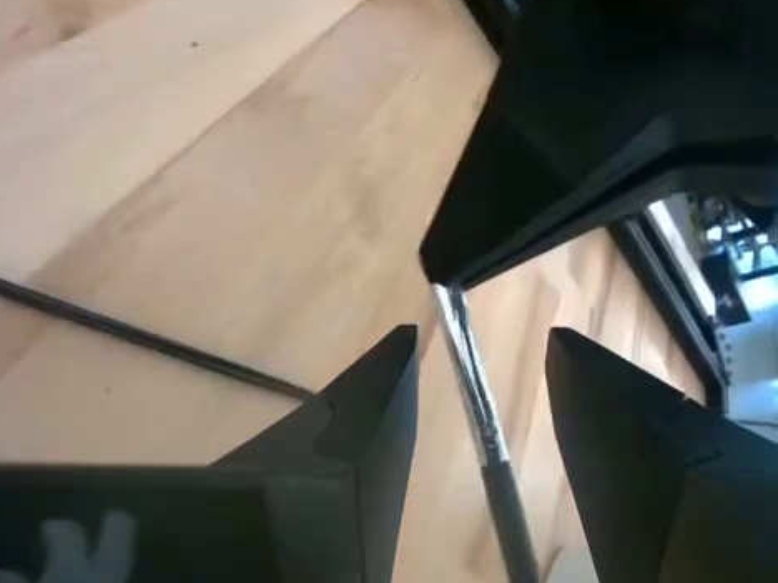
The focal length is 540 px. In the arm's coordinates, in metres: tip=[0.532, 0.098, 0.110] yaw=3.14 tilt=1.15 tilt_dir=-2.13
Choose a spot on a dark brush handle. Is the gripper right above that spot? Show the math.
Dark brush handle: pixel (502, 492)
Spot straight below the gripper: (467, 388)
Gap right in the image ≈ 0.012 m
Gap up in the image ≈ -0.020 m
Image right, in the arm's axes = (cos(yaw), sin(yaw)) = (cos(3.14), sin(3.14)) = (-1.000, 0.002)
Image up, in the arm's axes = (-sin(yaw), cos(yaw)) = (-0.002, -1.000)
Move = gap right × image right + gap up × image up = 0.012 × (-1.000, 0.002) + (-0.020) × (-0.002, -1.000) = (-0.012, 0.020) m
New position = tip + move = (0.532, 0.098) + (-0.012, 0.020) = (0.520, 0.118) m
Distance to move = √((-0.012)² + 0.020²) = 0.023 m
Lined up (within 0.02 m)? 0.023 ≥ 0.02, so no
